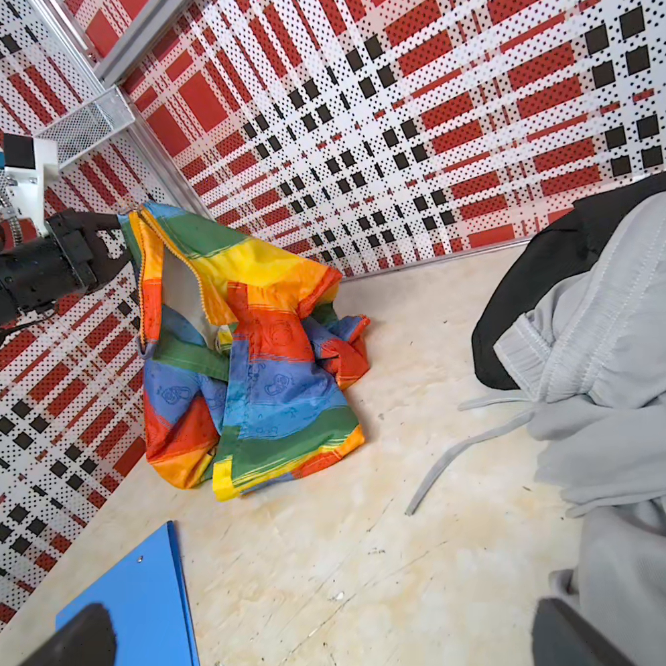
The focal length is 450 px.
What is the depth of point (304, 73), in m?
0.620
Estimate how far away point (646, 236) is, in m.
0.287
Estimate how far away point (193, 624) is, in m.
0.433
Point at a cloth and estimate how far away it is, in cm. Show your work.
Pixel: (250, 419)
Endpoints: (241, 234), (267, 483)
Apparent size = √((267 - 241)² + (483 - 234)²) = 250 px
Physical size ≈ 26.3 cm
Distance = focal length · physical size / apparent size = 450 · 26.3 / 250 = 47.3 cm
